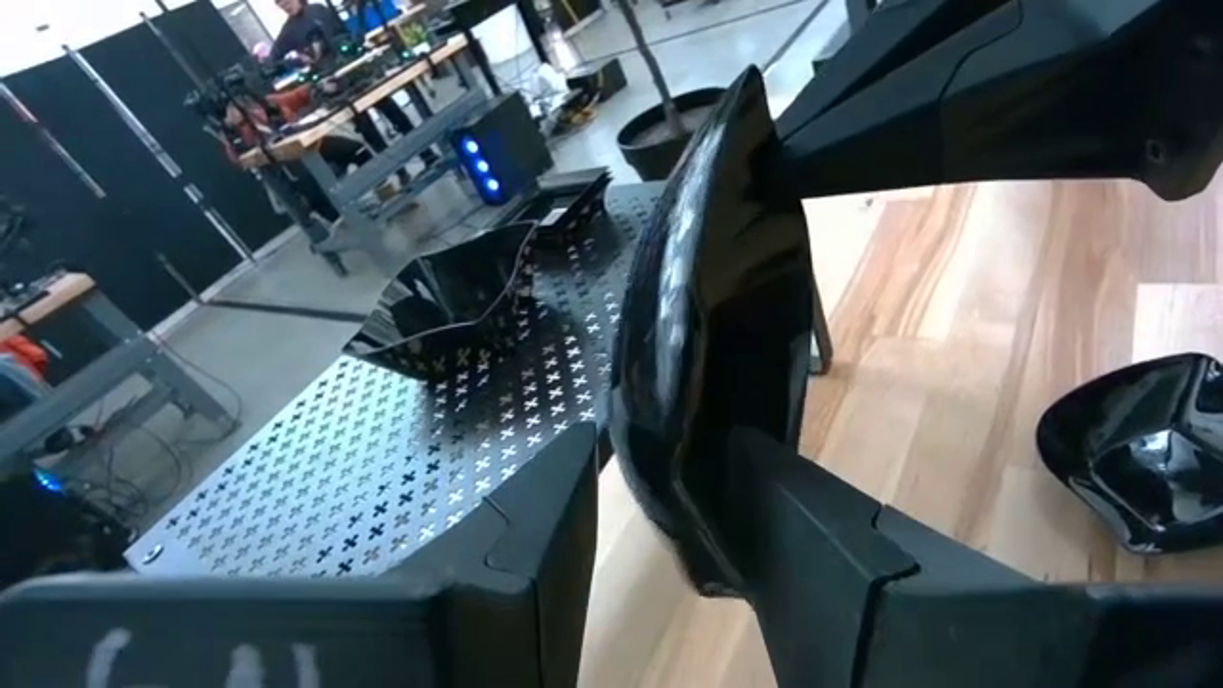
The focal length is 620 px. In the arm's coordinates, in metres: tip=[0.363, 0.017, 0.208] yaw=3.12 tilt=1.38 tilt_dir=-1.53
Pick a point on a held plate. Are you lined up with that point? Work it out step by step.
Held plate: pixel (698, 251)
Spot straight below the gripper: (672, 458)
Gap right in the picture ~ 0.015 m
Gap up in the picture ~ 0.013 m
Picture right, in the arm's axes = (cos(yaw), sin(yaw)) = (cos(3.12), sin(3.12)) = (-1.000, 0.022)
Picture up, in the arm's axes = (-sin(yaw), cos(yaw)) = (-0.022, -1.000)
Move = gap right * picture right + gap up * picture up = 0.015 * (-1.000, 0.022) + 0.013 * (-0.022, -1.000) = (-0.015, -0.013) m
New position = tip + move = (0.363, 0.017) + (-0.015, -0.013) = (0.348, 0.004) m
Length of the move = sqrt((-0.015)**2 + (-0.013)**2) = 0.01985 m
Lined up (within 0.02 m)? 0.01985 < 0.02, so yes
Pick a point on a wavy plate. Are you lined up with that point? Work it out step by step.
Wavy plate: pixel (450, 308)
Spot straight below the gripper: (672, 458)
Gap right in the picture ~ -0.123 m
Gap up in the picture ~ 0.218 m
Picture right, in the arm's axes = (cos(yaw), sin(yaw)) = (cos(3.12), sin(3.12)) = (-1.000, 0.022)
Picture up, in the arm's axes = (-sin(yaw), cos(yaw)) = (-0.022, -1.000)
Move = gap right * picture right + gap up * picture up = -0.123 * (-1.000, 0.022) + 0.218 * (-0.022, -1.000) = (0.118, -0.221) m
New position = tip + move = (0.363, 0.017) + (0.118, -0.221) = (0.481, -0.204) m
Length of the move = sqrt(0.118**2 + (-0.221)**2) = 0.251 m
Lined up (within 0.02 m)? 0.251 >= 0.02, so no
